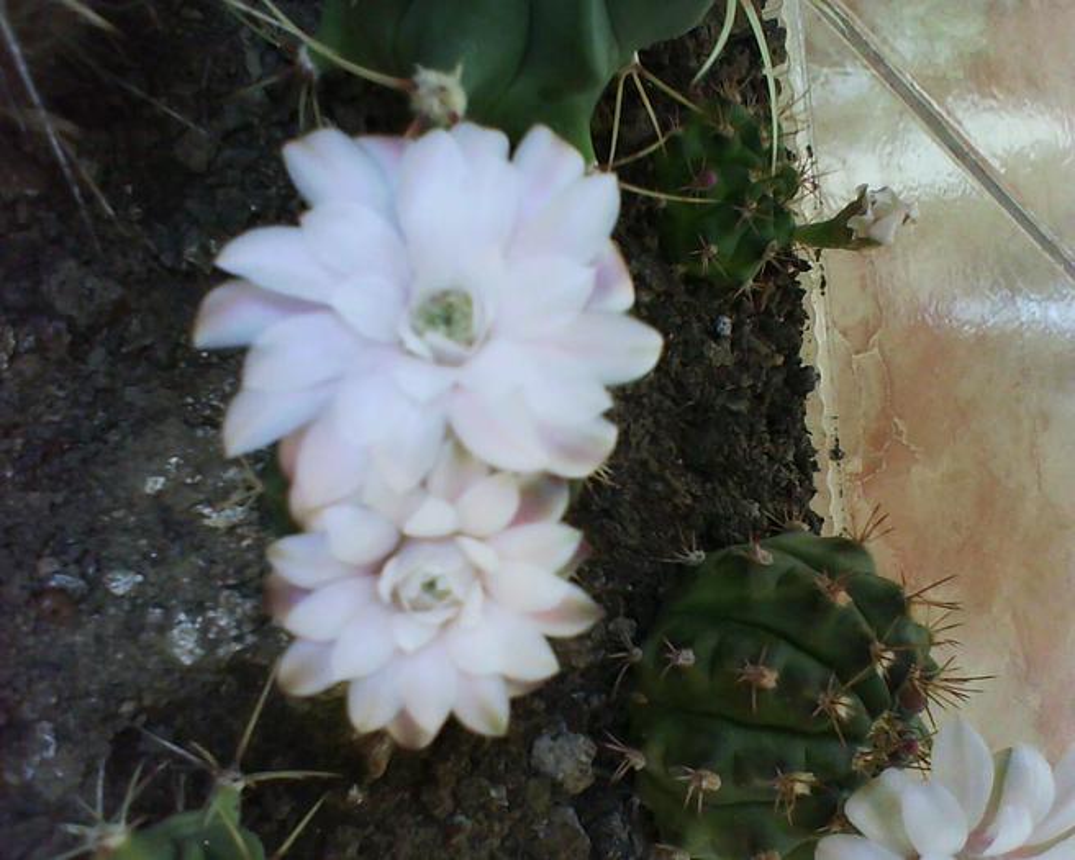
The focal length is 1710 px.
Input: Estimate how far from the lens the white cactus flower near column 431, row 310 is.
Output: Roughly 24.1cm from the viewpoint.
Input: I'd like the distance from the camera to the green cactus segment near column 775, row 697.
Output: About 32.1cm from the camera.
Input: How much distance lies between the green cactus segment near column 775, row 697 and the white cactus flower near column 431, row 310, point to point?
Output: Looks like 12.0cm.
Input: quick q: the pale pink petal near column 433, row 205 under 20cm from the cam?
Output: No
Input: In this picture, how far from the camera is the small pebble near column 566, row 759?
Output: 35.5cm, roughly.
Input: Determine the additional camera distance of pixel column 41, row 27 over the flower center near column 428, row 582.
Output: by 4.5cm
Input: Report the point-to-point distance between the flower center near column 428, row 582 and the small pebble near column 566, row 759.
Output: About 11.6cm apart.
